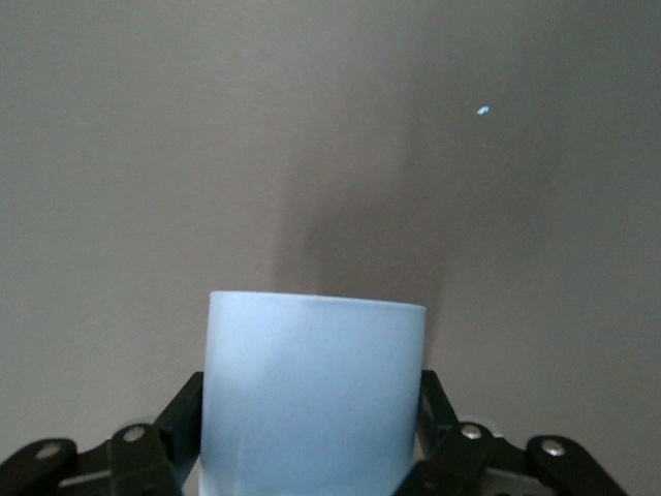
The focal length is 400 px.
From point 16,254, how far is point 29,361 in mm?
64

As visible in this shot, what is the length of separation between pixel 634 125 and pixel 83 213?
347mm

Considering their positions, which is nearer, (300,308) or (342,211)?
(300,308)

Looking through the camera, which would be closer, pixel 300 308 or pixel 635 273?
pixel 300 308

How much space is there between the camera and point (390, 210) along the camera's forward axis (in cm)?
24.7

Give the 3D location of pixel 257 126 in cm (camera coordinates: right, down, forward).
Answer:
(-4.6, -7.5, 24.2)

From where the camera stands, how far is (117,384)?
0.784ft

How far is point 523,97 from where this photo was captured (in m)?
0.25

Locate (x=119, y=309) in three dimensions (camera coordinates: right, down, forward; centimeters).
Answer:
(-12.9, 3.6, 23.8)

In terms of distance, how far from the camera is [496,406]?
0.822 ft

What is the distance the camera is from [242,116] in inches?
9.51

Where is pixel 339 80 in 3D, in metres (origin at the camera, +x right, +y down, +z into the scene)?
(0.004, -0.104, 0.244)

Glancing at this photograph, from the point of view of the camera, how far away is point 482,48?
24.8cm

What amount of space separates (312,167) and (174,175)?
8.3cm

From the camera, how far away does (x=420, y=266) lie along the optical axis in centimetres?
24.8

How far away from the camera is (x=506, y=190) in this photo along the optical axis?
0.25 m

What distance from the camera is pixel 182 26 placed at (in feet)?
0.78

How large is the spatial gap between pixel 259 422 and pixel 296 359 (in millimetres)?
20

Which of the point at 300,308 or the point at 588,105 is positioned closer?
the point at 300,308

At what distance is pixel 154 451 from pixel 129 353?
158 millimetres

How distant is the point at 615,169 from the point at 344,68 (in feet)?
0.60
